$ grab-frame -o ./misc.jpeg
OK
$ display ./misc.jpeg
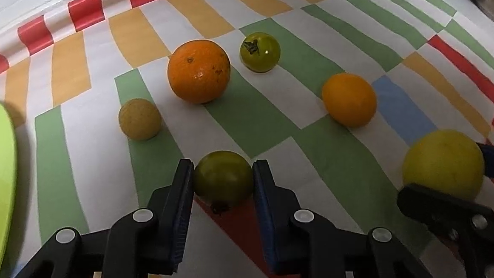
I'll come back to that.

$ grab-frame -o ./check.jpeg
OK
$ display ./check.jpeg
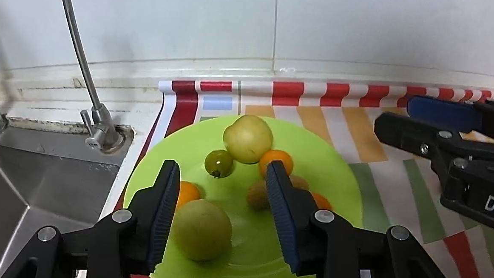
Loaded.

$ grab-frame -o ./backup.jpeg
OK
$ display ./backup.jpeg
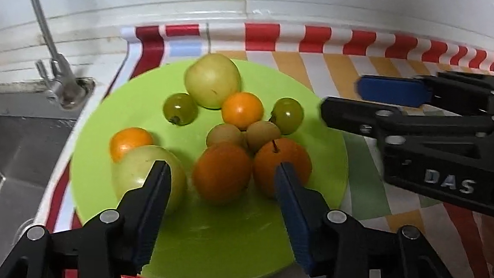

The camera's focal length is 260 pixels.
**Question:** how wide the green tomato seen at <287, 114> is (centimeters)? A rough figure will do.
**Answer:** 3 cm

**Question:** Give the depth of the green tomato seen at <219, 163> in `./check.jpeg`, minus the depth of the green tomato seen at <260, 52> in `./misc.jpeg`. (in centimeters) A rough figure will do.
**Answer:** 7 cm

